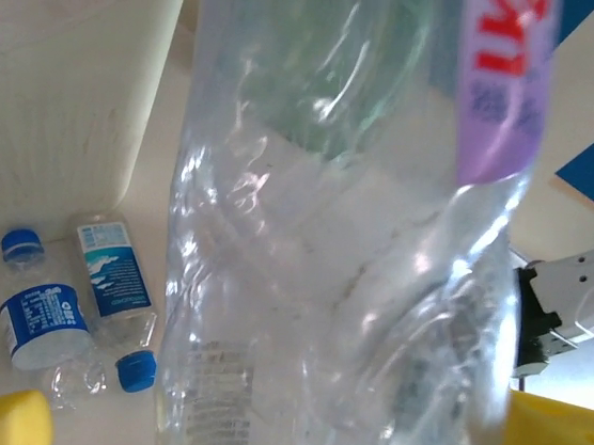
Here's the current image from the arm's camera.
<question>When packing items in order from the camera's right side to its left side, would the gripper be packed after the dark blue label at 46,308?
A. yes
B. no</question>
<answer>B.</answer>
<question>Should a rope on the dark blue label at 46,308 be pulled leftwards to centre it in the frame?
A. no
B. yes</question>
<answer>A.</answer>
